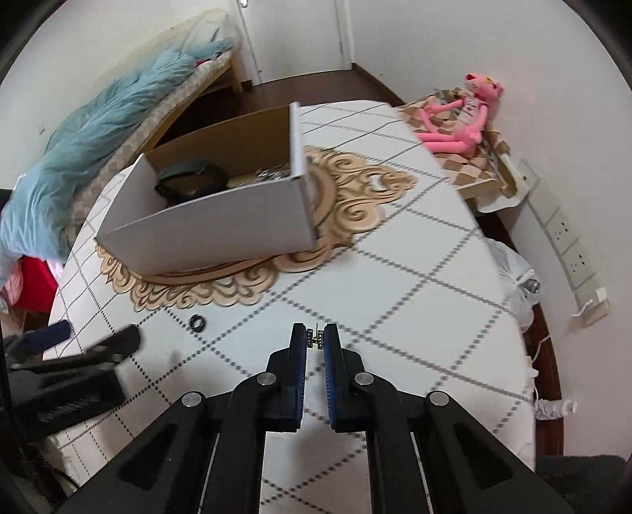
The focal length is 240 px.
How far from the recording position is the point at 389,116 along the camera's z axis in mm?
287

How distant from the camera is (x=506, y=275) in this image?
421 mm

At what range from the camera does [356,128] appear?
0.905ft

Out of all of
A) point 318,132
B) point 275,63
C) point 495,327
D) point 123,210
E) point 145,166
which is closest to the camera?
point 495,327

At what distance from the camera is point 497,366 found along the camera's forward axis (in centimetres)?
12.1

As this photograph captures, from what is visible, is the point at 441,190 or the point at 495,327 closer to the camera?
the point at 495,327

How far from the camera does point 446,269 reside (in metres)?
0.163

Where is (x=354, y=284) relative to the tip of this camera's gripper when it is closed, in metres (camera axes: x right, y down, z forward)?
(0.027, -0.026, 0.040)

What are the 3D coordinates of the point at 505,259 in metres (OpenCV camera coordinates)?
(0.462, -0.023, 0.455)

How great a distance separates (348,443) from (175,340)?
5.77 inches

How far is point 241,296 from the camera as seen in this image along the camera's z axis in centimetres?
17.7

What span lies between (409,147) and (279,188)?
19.8 centimetres

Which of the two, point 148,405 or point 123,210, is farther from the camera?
point 123,210

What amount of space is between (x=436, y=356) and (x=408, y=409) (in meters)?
0.088

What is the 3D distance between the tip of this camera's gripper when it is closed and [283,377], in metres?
0.053

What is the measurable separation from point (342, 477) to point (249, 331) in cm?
11.6

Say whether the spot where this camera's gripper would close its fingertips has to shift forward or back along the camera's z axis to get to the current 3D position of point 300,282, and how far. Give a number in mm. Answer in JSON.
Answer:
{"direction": "forward", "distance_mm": 47}

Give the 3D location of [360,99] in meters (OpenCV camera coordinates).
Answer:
(0.301, -1.112, 1.298)

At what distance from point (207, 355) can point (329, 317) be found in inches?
3.63

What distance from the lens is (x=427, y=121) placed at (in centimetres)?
62.1

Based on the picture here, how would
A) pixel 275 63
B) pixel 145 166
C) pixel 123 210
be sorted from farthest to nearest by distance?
1. pixel 275 63
2. pixel 145 166
3. pixel 123 210

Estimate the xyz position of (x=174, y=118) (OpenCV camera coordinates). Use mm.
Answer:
(-628, -675, 804)

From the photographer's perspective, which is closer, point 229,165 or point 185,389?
point 185,389

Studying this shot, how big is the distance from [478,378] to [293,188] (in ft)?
0.548

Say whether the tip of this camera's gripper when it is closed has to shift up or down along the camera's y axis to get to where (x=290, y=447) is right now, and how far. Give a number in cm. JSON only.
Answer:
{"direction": "down", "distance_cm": 7.2}

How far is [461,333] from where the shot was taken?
138mm

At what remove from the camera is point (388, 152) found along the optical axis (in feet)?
0.790
